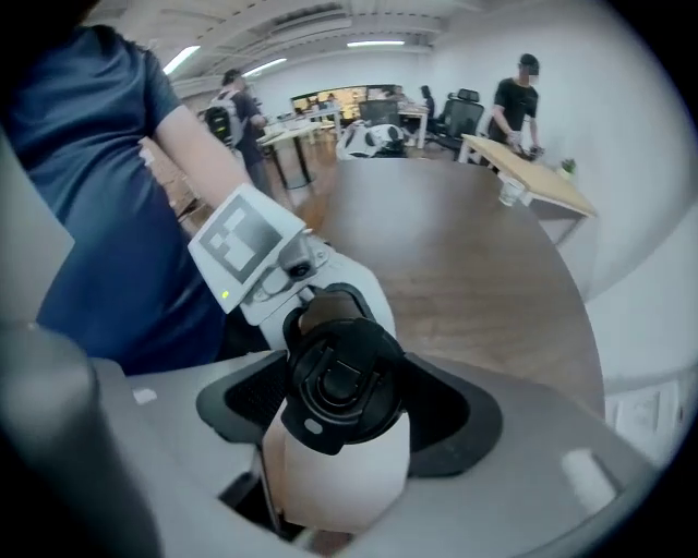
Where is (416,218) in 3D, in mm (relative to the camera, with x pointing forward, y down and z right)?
(425, -158, 188)

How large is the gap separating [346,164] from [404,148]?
3.856ft

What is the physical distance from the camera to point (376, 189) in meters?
0.53

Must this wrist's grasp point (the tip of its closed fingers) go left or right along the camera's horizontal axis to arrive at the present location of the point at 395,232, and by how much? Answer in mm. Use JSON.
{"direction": "right", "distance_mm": 126}

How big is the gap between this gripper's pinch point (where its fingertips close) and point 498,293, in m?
0.38

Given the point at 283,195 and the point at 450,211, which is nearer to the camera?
the point at 450,211

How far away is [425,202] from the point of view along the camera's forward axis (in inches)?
18.17

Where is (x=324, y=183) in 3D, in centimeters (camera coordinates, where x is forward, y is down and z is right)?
(209.6, -127.4, -34.0)

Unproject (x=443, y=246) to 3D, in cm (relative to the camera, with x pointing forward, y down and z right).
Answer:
(36.4, -6.9, 23.0)

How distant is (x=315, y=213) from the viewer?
178.1cm

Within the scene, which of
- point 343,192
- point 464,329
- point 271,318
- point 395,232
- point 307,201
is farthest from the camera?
point 307,201

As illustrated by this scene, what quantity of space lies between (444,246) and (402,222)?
127 millimetres

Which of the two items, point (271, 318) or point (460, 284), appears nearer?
point (271, 318)

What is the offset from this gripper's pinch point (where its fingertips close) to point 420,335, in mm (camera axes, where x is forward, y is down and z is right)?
(163, 55, 135)

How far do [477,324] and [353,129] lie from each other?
1710 mm

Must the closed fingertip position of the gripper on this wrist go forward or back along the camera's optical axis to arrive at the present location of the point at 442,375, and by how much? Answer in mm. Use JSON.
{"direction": "back", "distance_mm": 46}

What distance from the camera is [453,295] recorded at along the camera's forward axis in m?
0.30

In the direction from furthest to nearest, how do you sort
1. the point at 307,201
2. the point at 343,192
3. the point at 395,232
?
the point at 307,201 > the point at 343,192 > the point at 395,232

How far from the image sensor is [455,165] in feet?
1.99

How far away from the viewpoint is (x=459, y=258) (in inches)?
13.42

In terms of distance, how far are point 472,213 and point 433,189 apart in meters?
0.16

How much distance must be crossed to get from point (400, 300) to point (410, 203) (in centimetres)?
32.6

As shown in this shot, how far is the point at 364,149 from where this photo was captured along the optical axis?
1.30m

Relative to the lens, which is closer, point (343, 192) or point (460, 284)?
point (460, 284)

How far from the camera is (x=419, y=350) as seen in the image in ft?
0.84

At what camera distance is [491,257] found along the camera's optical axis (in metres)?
0.33

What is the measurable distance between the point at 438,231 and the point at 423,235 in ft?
0.16
